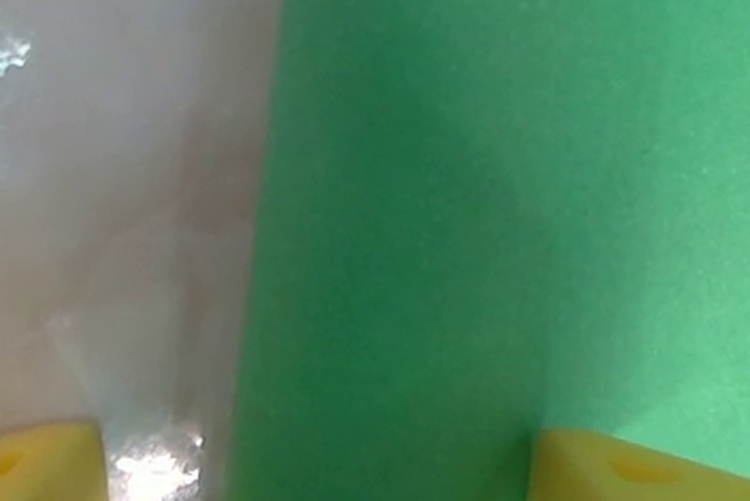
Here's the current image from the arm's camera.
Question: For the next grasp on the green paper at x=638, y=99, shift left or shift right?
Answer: Right.

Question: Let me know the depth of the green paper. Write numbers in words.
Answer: Four inches.

